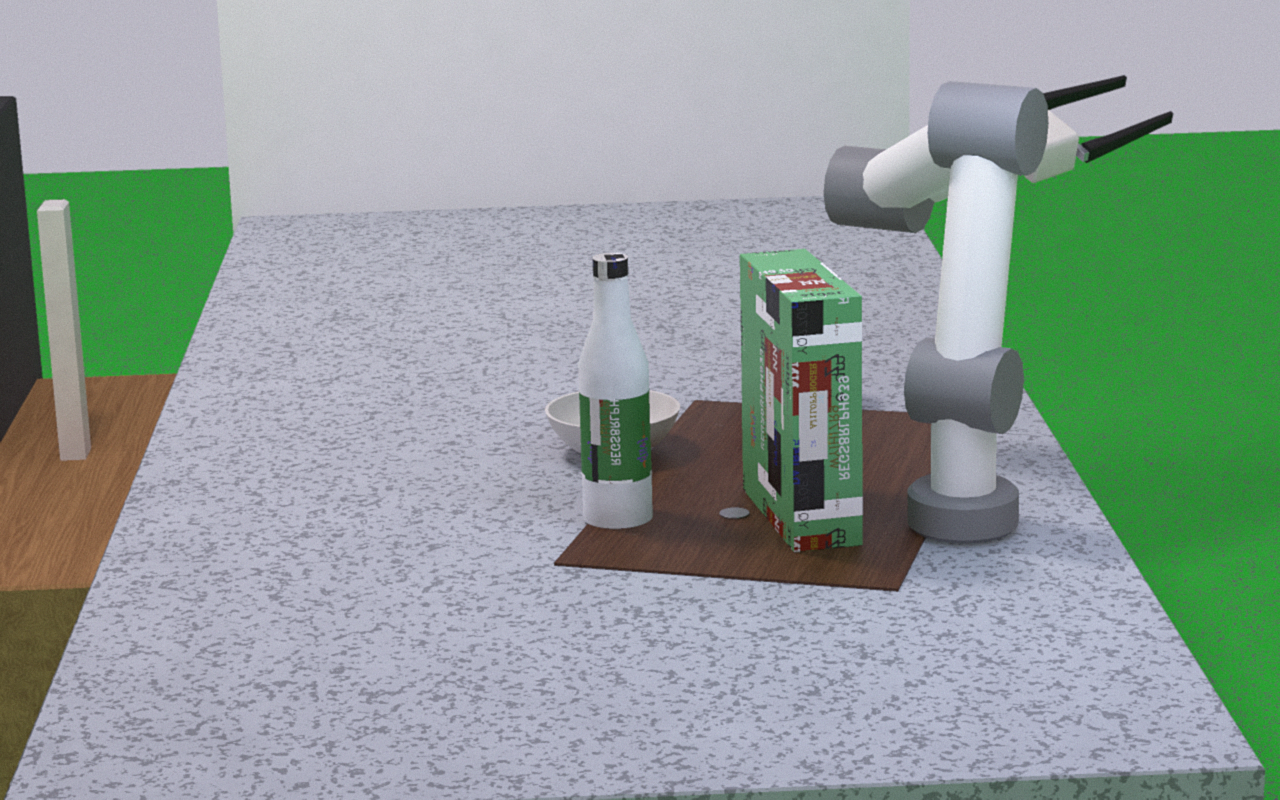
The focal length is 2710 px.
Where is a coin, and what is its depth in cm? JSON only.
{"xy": [734, 513], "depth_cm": 233.7}
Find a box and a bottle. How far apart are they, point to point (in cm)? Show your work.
Box: pixel (802, 398), depth ~ 220.9 cm
Bottle: pixel (614, 406), depth ~ 228.3 cm
Offset across the image ~ 15.4 cm
Depth offset = 228.3 - 220.9 = 7.4 cm
Straight-line distance = sqrt(offset across the image**2 + depth offset**2) = sqrt(15.4**2 + 7.4**2) = 17.1 cm
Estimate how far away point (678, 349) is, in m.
2.847
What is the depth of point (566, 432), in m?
2.469
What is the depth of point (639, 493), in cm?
231.3
